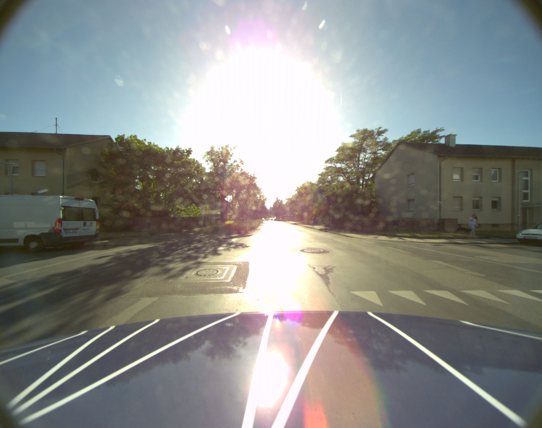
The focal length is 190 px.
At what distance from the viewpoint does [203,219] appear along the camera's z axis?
24104 mm

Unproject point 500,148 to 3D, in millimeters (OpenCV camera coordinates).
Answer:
(27113, -7997, 22608)

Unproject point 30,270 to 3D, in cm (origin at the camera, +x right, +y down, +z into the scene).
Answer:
(-747, 169, 589)

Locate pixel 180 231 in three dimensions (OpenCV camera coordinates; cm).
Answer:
(-961, 158, 2007)

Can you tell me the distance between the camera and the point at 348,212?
21.9m

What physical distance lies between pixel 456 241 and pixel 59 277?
1949 cm

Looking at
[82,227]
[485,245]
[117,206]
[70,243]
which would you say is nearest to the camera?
[70,243]

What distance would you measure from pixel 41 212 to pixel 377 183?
101 feet

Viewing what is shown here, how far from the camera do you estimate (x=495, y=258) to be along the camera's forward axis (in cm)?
758

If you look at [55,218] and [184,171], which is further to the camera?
[184,171]

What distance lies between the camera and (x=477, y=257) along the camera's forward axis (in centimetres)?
785

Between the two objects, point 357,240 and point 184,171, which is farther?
point 184,171

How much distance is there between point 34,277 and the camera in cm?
529

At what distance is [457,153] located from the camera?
18.8m

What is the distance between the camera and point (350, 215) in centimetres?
2144

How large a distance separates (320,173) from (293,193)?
19931 millimetres

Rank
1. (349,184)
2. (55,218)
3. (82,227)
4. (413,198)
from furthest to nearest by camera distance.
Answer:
(349,184)
(413,198)
(82,227)
(55,218)

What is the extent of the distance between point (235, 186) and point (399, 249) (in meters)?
14.4

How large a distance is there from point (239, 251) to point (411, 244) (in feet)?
35.7

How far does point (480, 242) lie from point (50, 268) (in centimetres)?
2114

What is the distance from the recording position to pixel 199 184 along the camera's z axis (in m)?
24.5

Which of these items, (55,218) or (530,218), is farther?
(530,218)

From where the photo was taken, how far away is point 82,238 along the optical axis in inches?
363
